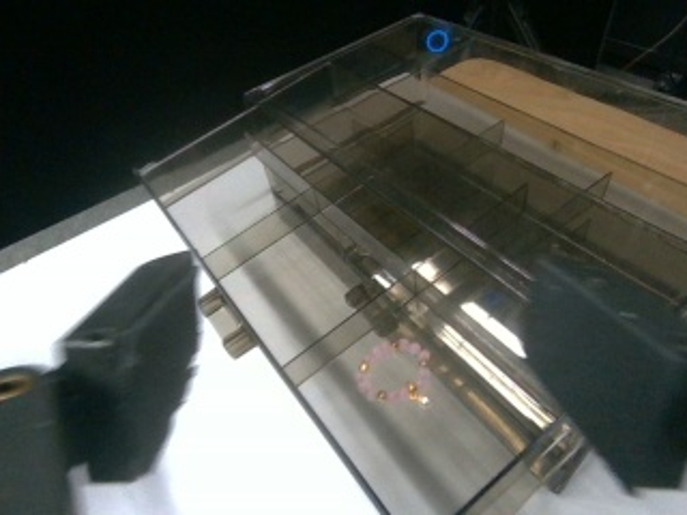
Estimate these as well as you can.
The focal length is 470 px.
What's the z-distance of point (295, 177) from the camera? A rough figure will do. Depth: 0.24 metres.
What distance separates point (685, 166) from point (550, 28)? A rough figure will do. Roughly 1.19 metres in a straight line.
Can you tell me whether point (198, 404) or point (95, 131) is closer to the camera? Point (198, 404) is the nearer one.
